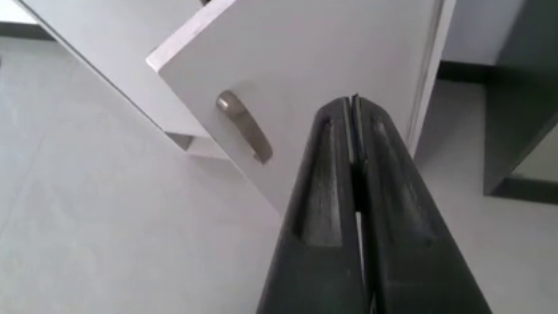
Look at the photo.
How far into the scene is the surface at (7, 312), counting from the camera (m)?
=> 1.161 meters.
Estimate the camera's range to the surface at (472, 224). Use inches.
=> 38.9 inches.
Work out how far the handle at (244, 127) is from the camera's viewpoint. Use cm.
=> 31.1 centimeters.
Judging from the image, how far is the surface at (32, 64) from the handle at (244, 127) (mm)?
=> 1339 millimeters.
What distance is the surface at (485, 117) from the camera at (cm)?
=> 103.9 centimeters.
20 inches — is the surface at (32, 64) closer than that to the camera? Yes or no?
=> No.
